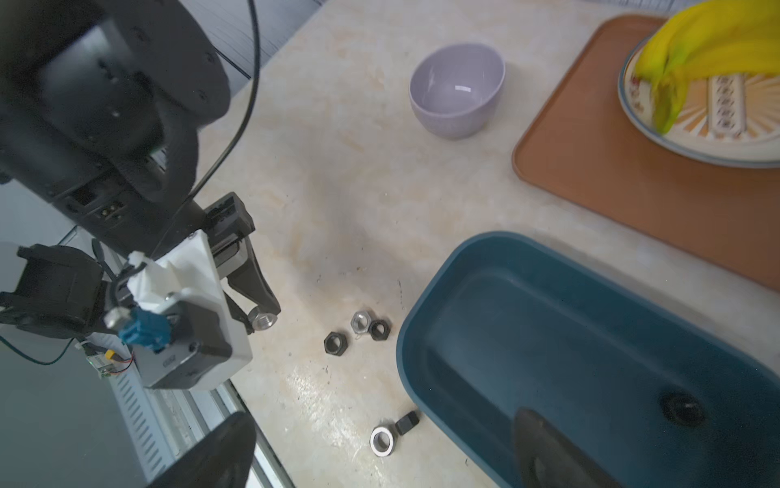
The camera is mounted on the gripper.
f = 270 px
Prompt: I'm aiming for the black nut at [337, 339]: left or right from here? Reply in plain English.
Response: My answer: left.

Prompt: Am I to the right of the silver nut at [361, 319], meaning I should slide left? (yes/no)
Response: yes

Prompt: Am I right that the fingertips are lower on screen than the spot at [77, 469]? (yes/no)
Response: No.

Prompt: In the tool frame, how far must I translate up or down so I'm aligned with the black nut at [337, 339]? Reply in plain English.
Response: The up/down move of the end effector in its own frame that lines it up with the black nut at [337, 339] is 0.134 metres down.

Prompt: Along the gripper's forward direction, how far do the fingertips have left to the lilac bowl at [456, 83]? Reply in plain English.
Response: Roughly 0.370 metres ahead of the tips.

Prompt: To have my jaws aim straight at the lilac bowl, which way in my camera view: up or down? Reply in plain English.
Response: Up, in the image.

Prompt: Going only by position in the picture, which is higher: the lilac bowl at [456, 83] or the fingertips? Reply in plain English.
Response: In the picture, the lilac bowl at [456, 83] appears higher than the fingertips.

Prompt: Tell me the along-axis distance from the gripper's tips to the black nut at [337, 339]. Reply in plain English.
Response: The black nut at [337, 339]: 0.186 metres.

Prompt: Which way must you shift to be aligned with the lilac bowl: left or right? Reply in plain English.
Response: Pretty sure it's right.

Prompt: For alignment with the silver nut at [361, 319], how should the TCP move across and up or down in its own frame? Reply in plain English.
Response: It's 0.030 metres to the left and 0.115 metres down in the gripper's frame.

